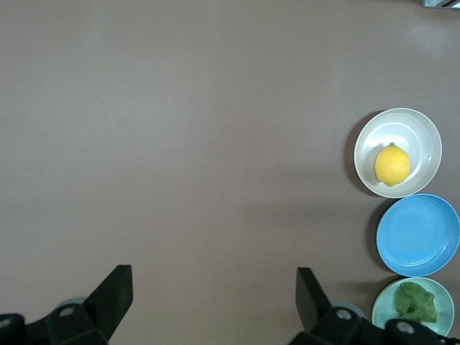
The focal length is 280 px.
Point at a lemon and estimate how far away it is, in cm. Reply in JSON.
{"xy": [393, 164], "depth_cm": 57.1}
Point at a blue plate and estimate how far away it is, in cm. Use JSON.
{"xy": [418, 234], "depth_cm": 64.9}
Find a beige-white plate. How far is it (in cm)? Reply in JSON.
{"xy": [416, 131], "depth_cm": 61.6}
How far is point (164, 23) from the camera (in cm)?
57.7
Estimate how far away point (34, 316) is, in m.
0.637
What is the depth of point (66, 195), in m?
0.609
